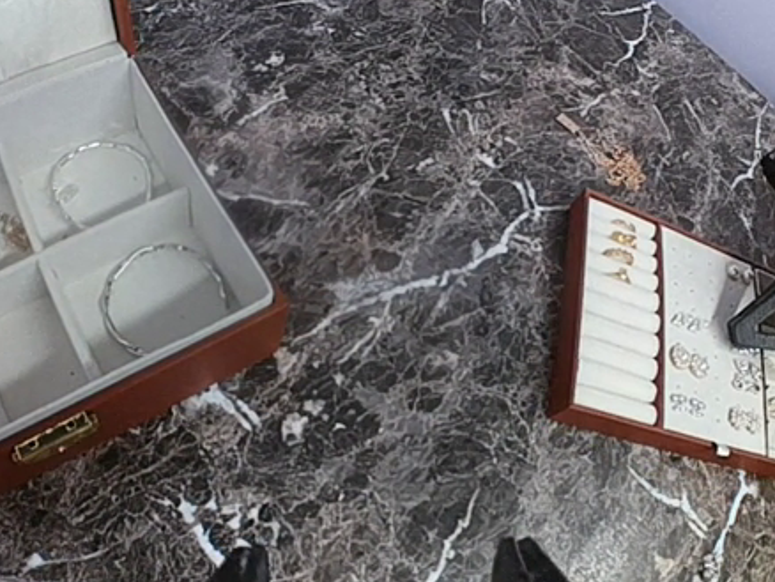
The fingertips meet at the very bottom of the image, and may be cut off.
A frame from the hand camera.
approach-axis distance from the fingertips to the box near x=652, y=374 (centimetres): 20.4
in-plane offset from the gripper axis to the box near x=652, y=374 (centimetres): 16.0 to the right / 11.1 down
